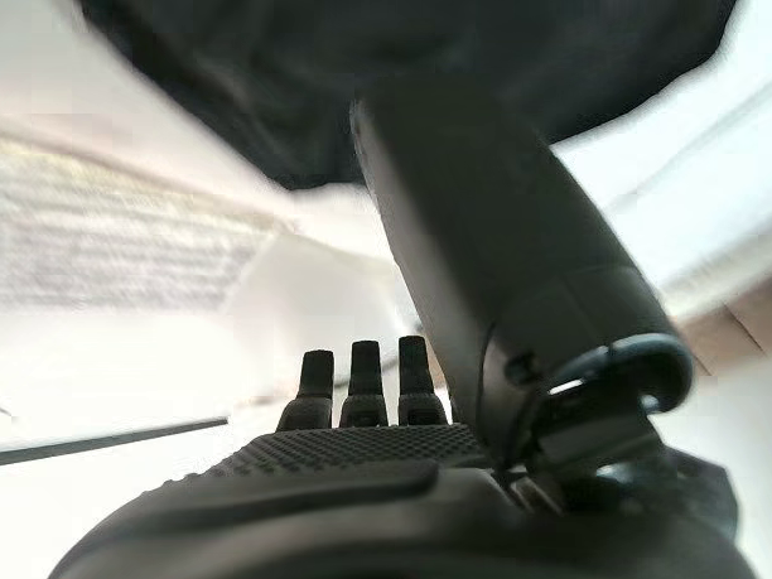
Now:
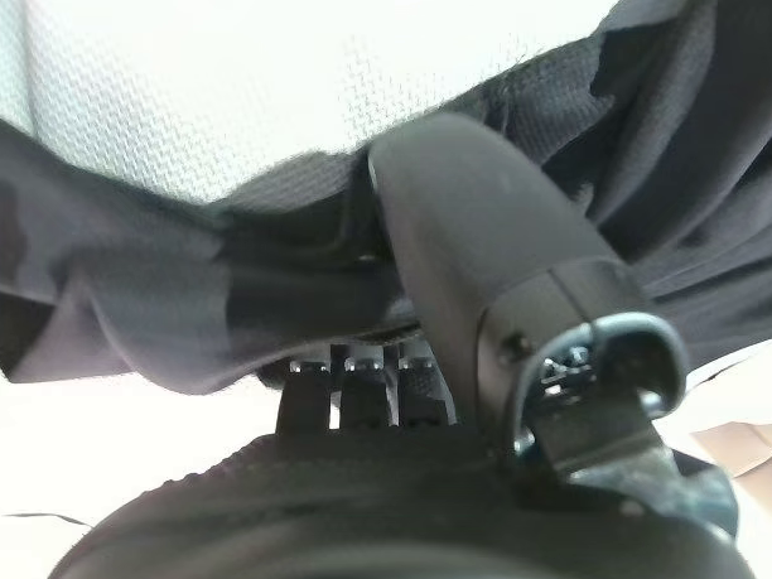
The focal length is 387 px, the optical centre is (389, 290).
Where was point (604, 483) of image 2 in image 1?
moved
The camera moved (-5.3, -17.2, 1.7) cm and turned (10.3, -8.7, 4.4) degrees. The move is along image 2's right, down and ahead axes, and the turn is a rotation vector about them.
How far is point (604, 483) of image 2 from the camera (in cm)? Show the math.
Match in image 1: it moved, so can't triangulate
Estimated depth ≈ 5.1 cm
